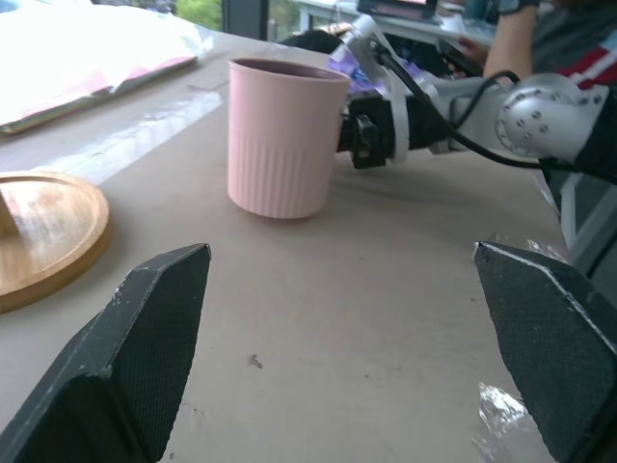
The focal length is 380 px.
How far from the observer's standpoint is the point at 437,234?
0.971 ft

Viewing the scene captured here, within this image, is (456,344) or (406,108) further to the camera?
(406,108)

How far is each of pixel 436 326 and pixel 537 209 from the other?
0.198m

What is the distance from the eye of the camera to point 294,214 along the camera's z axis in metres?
0.273

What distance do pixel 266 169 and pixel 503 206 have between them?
0.225 m

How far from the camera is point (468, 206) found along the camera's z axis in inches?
13.19

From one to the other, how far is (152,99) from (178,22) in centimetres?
23.3

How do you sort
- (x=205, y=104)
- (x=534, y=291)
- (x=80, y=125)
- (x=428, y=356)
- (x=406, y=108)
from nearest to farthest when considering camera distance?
1. (x=534, y=291)
2. (x=428, y=356)
3. (x=406, y=108)
4. (x=80, y=125)
5. (x=205, y=104)

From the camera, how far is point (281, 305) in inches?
8.75

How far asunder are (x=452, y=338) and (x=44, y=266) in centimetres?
23.4

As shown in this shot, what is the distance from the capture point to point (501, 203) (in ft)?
1.140

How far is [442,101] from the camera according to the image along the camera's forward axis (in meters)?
0.306

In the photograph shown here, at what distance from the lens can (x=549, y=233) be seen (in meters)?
0.319

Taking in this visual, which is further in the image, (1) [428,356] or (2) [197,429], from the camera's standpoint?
(1) [428,356]

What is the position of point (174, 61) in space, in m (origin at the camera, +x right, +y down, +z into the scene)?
(-0.184, -0.235, 0.515)

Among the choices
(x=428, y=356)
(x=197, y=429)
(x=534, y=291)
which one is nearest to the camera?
(x=534, y=291)

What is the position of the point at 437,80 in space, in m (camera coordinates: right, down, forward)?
(0.107, -0.127, 0.314)

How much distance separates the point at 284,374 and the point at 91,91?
385 mm

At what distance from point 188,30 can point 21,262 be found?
50.9 cm

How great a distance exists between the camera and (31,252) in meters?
0.217

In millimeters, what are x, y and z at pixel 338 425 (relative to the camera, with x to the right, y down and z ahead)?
(13, 88, 171)

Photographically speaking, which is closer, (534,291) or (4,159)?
(534,291)

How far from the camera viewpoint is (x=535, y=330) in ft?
0.244
